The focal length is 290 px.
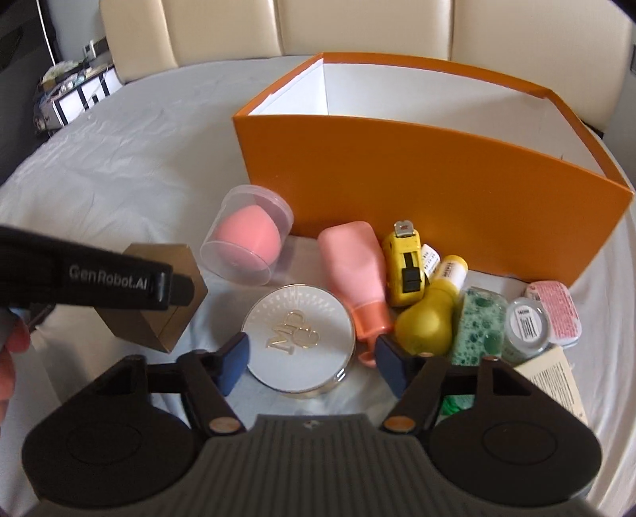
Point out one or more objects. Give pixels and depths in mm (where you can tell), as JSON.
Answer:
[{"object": "round white compact", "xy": [299, 336], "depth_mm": 186}, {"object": "pink tube", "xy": [360, 275], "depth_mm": 202}, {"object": "green bottle", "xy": [477, 326], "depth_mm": 159}, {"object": "yellow bottle", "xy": [431, 314], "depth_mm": 174}, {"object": "clear tub", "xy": [249, 247]}, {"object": "open orange box", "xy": [417, 175], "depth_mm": 183}]

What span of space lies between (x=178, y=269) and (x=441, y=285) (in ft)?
0.572

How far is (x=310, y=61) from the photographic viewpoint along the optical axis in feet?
0.968

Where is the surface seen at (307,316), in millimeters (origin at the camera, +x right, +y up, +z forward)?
(-4, -32, 194)

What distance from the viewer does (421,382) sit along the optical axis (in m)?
0.076

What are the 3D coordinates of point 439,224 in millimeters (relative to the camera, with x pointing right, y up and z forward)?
(94, 32, 208)

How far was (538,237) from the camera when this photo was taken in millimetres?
178

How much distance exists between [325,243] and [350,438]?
0.171 meters

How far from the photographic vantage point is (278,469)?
1.73 inches

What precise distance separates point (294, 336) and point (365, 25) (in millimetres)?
757

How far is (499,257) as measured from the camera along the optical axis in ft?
0.689

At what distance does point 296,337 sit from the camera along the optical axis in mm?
185

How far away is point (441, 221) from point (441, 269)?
3.6 cm

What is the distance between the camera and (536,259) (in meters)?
0.195

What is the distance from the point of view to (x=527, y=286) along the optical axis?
19.7 cm

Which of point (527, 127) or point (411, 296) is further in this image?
point (527, 127)

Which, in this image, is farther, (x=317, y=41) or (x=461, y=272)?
(x=317, y=41)

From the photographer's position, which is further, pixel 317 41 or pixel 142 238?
pixel 317 41
